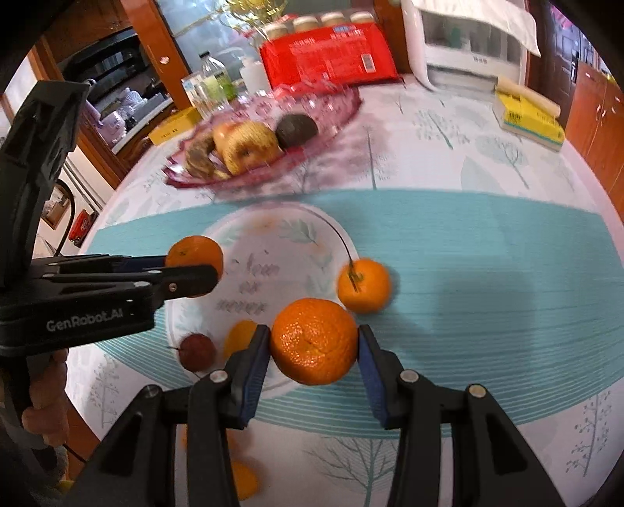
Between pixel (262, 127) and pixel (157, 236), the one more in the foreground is pixel (262, 127).
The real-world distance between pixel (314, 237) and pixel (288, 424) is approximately 16.2 cm.
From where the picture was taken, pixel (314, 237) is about 22.2 cm away.
